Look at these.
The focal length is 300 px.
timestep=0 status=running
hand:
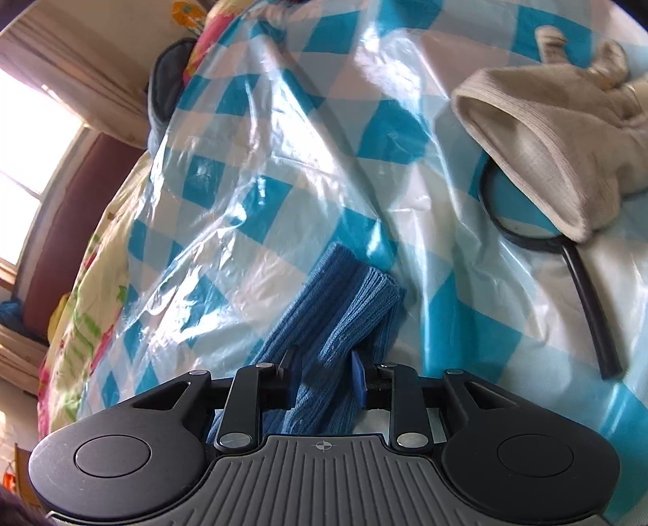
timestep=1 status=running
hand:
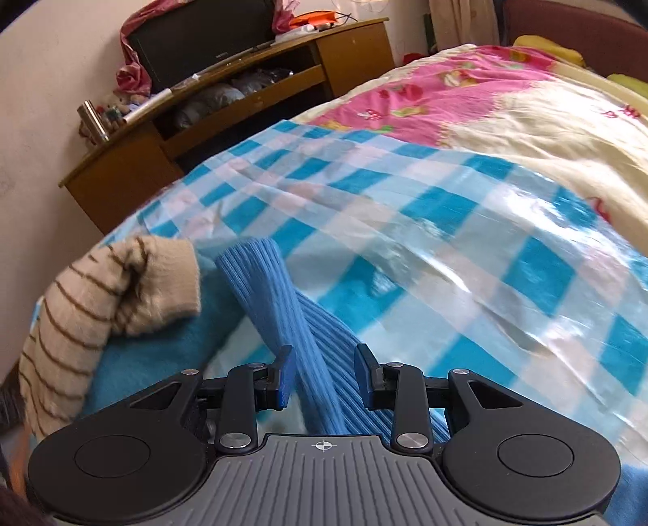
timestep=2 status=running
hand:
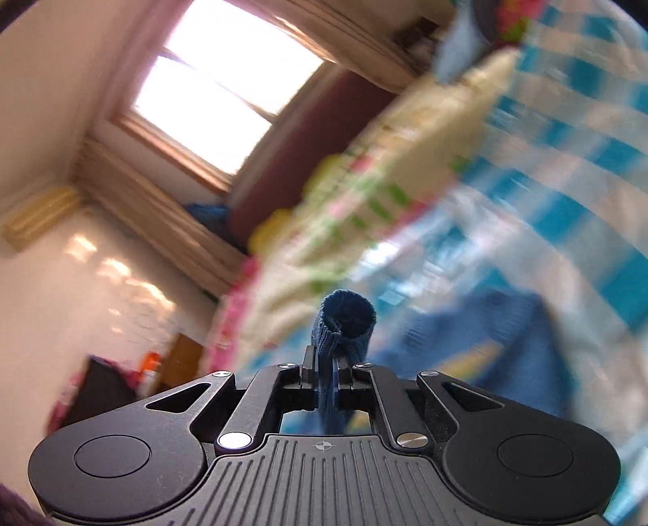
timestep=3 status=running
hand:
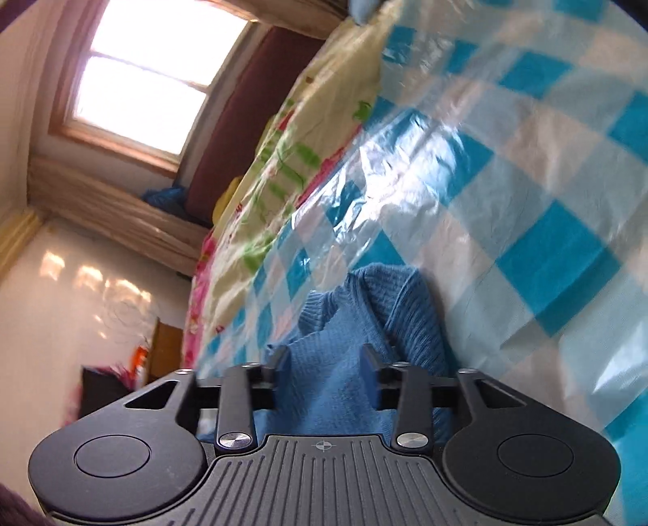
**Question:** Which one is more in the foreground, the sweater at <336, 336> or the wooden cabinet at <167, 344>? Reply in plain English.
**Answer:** The sweater, by the look of it.

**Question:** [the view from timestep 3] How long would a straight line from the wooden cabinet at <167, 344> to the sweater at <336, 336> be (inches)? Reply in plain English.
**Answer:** ~60.9 inches

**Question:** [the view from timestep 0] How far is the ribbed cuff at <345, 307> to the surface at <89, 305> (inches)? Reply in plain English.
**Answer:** The distance is about 21.8 inches.

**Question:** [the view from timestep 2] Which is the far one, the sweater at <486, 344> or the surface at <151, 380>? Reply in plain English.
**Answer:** My answer is the surface at <151, 380>.

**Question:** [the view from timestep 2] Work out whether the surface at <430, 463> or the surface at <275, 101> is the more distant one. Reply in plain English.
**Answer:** The more distant is the surface at <275, 101>.

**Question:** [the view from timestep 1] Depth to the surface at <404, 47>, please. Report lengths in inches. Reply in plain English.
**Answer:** 59.4 inches from the camera.

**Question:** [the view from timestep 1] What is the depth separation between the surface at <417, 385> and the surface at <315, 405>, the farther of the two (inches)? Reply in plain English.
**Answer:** 3.5 inches, approximately.

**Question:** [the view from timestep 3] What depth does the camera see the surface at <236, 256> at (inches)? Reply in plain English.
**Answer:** I'd say 26.2 inches.

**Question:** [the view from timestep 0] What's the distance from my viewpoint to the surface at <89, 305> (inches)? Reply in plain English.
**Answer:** About 17.6 inches from the camera.

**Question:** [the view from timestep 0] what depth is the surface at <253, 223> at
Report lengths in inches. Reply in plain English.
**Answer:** 9.8 inches, roughly.

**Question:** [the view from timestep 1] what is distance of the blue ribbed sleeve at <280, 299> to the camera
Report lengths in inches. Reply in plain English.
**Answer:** Roughly 8.7 inches.

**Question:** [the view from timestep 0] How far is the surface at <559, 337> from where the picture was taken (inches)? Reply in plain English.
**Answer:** Looks like 3.7 inches.

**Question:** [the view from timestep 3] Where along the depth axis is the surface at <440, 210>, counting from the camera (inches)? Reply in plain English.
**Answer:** Around 7.9 inches.

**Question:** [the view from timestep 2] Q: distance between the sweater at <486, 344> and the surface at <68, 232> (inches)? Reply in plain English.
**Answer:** They're about 109.1 inches apart.

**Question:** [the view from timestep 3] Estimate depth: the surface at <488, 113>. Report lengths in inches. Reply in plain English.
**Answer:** It's roughly 7.0 inches from the lens.

